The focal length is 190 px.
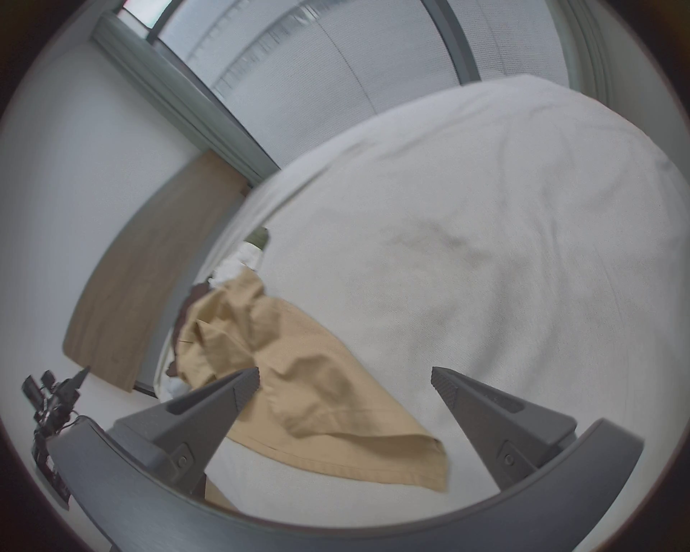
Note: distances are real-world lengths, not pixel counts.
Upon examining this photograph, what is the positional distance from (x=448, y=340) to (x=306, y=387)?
0.161 meters

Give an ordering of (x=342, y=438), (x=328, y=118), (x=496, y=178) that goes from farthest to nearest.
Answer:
(x=328, y=118) → (x=496, y=178) → (x=342, y=438)

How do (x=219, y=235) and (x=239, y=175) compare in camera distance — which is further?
(x=239, y=175)

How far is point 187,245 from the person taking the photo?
2.704 ft

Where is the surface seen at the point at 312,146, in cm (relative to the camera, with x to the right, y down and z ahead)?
(-20.9, -87.6, 109.1)

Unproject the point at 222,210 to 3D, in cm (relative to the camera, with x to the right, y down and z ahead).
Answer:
(-78.7, -43.0, 103.8)

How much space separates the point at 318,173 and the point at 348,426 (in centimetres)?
70.6

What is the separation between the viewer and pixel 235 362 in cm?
23.9

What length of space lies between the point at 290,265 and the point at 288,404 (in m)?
0.265

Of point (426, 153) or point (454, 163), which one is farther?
point (426, 153)

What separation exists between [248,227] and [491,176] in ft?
2.654

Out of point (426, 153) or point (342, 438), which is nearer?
point (342, 438)

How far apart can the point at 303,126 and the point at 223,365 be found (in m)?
1.344

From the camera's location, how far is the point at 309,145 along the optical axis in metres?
1.088

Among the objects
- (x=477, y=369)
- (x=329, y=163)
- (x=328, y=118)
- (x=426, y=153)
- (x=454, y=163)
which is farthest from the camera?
(x=328, y=118)

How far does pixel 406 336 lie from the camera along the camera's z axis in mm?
182

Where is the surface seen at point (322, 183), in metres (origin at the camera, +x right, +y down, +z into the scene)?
(-0.064, -0.282, 0.530)

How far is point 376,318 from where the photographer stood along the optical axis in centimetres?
21.3

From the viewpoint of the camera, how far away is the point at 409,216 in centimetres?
26.8

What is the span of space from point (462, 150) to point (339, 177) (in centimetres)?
32.1

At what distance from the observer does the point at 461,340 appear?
148 millimetres

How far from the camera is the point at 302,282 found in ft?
1.072

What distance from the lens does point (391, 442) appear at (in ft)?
0.408
